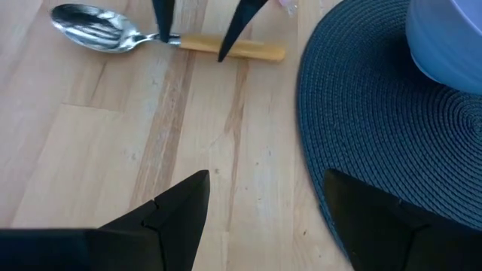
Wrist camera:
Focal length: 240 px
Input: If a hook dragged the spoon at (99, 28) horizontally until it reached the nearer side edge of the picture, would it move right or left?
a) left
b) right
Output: a)
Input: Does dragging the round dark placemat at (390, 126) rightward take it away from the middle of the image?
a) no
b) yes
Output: b)
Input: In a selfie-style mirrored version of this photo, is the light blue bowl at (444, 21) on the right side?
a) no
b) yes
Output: a)
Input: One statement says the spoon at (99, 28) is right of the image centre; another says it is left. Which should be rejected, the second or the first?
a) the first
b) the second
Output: a)
